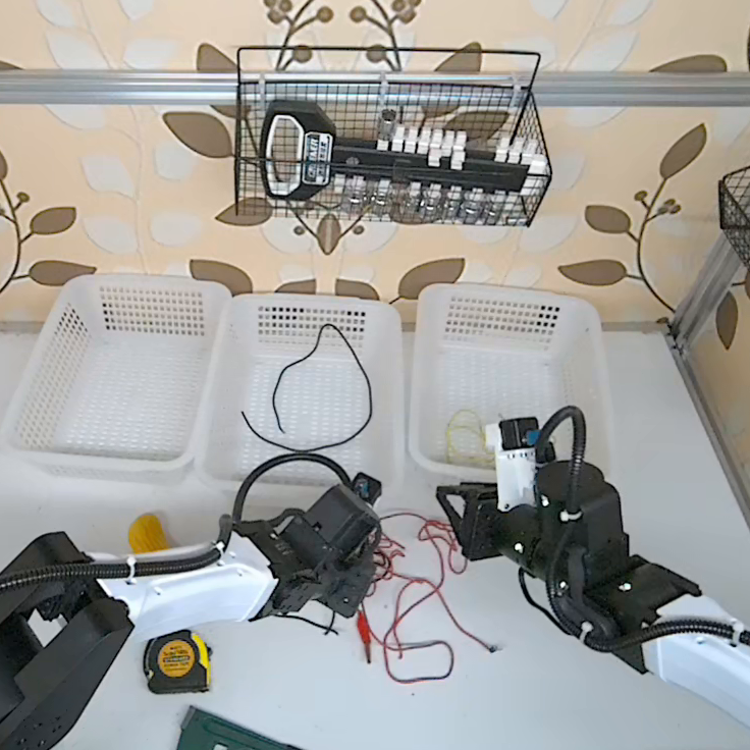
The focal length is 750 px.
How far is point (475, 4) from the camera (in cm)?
86.8
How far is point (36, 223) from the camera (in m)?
1.108
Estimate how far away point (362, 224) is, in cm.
111.4
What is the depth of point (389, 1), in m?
0.867
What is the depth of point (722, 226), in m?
0.906
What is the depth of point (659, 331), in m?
1.230
